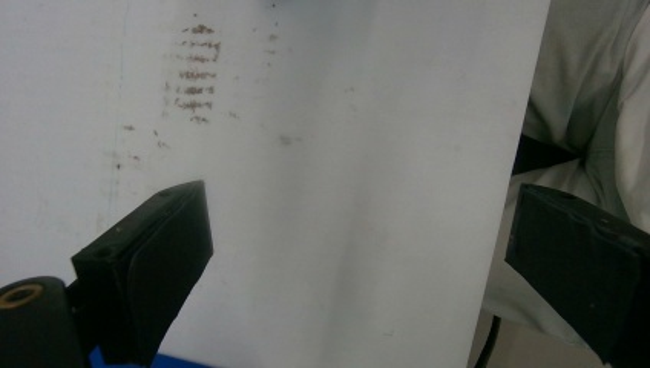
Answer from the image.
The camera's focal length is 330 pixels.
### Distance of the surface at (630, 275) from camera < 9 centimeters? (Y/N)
Y

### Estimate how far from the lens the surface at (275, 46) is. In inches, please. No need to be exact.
10

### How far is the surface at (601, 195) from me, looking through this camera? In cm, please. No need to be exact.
35

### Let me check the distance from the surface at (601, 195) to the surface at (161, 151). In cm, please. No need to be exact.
44

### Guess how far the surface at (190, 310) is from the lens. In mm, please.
265

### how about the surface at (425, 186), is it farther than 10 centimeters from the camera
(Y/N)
Y

